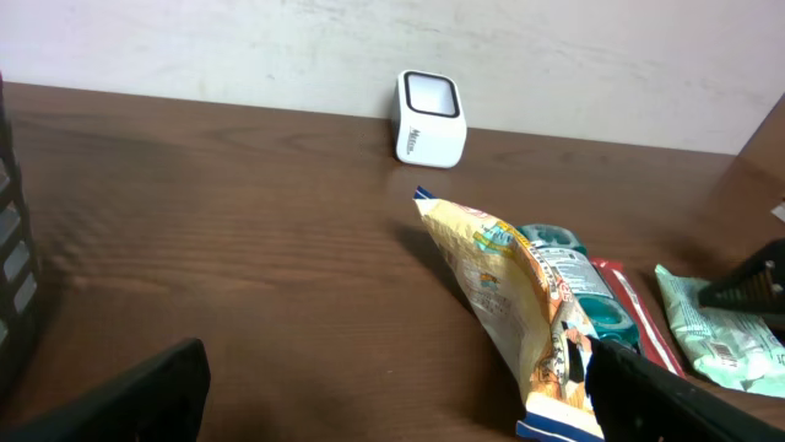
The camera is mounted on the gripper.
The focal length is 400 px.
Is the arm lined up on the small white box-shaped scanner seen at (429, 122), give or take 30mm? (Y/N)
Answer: N
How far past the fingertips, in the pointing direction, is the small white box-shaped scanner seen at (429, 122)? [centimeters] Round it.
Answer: Approx. 43cm
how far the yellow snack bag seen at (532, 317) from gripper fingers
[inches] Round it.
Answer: Approx. 7in
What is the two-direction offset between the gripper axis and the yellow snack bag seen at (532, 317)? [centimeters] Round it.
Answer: Right: 8cm, down: 8cm
